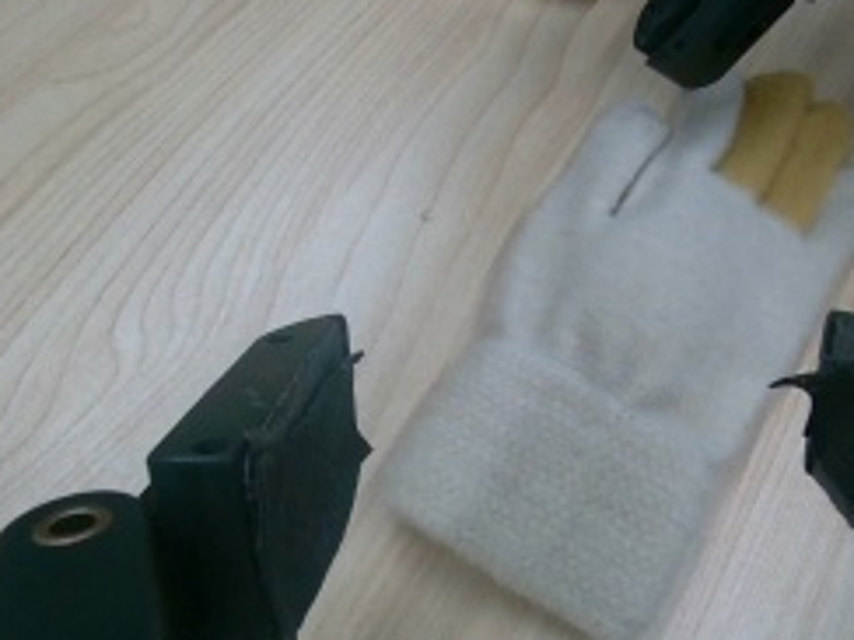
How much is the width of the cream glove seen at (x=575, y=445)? 8.5 cm
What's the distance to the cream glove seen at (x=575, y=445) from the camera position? 19.2 cm
